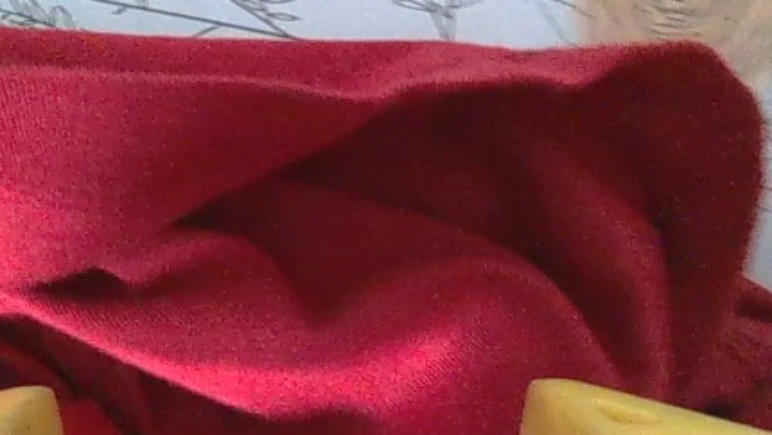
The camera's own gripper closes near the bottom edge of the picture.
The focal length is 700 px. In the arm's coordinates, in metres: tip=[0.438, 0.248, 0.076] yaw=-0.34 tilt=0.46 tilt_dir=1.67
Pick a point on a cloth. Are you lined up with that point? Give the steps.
Cloth: pixel (291, 270)
Going straight down, the gripper lands at: (311, 377)
Error right in the picture ≈ -0.005 m
Error up in the picture ≈ 0.015 m
Picture right, in the arm's axes = (cos(yaw), sin(yaw)) = (cos(-0.34), sin(-0.34)) = (0.943, -0.333)
Picture up, in the arm's axes = (-sin(yaw), cos(yaw)) = (0.333, 0.943)
Move = error right × picture right + error up × picture up = -0.005 × (0.943, -0.333) + 0.015 × (0.333, 0.943) = (0.000, 0.016) m
New position = tip + move = (0.438, 0.248) + (0.000, 0.016) = (0.438, 0.264) m
Length of the move = √(0.000² + 0.016²) = 0.016 m
Lined up (within 0.02 m)? 0.016 < 0.02, so yes
